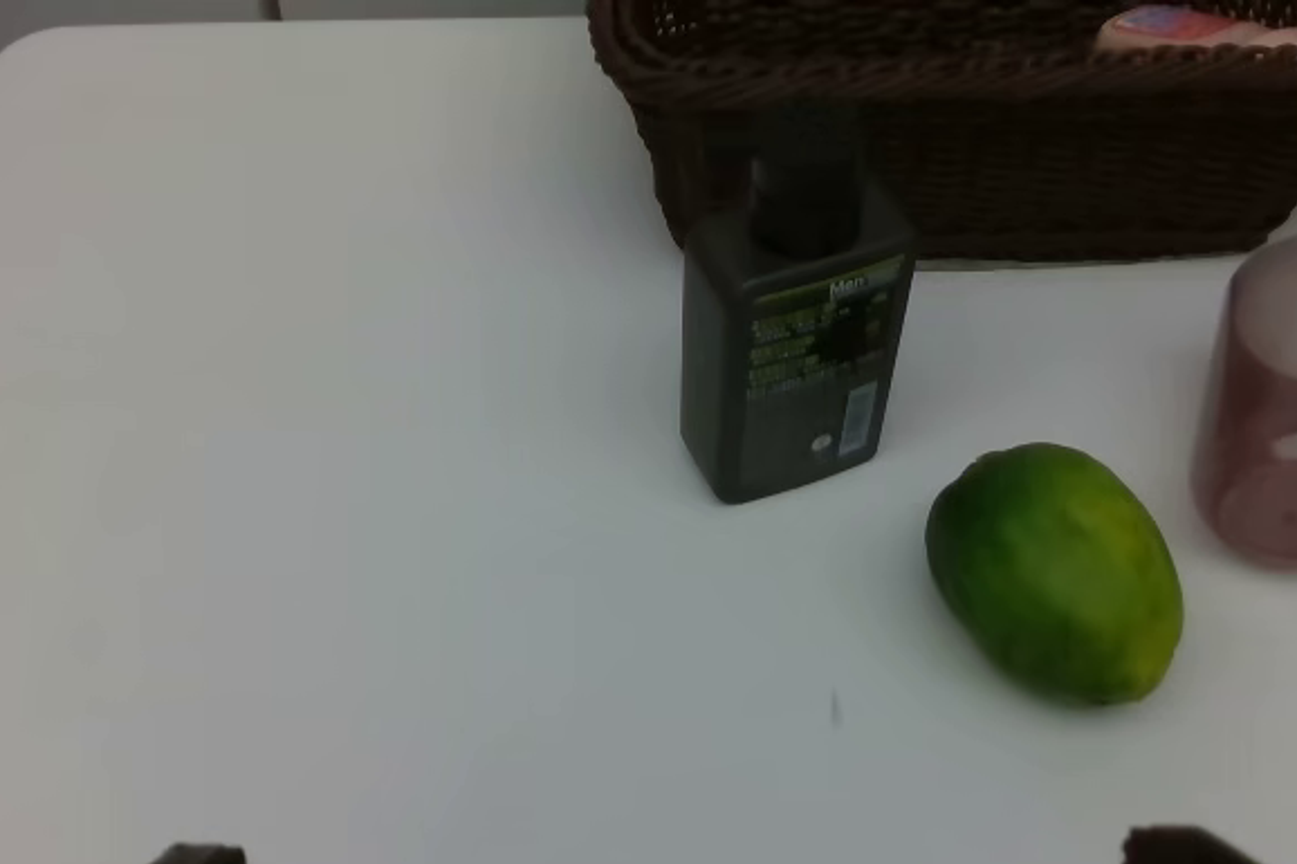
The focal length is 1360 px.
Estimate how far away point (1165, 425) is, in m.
0.420
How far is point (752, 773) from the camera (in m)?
0.345
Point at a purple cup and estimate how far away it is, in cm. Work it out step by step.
Location: (1284, 405)
Endpoints: (1273, 243), (1273, 568)
Apparent size = 568 − 243 = 325 px
Real size ≈ 8.7 cm
Depth = focal length × real size ÷ apparent size = 1360 × 8.7 ÷ 325 = 36.4 cm
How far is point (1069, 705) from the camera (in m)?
0.355
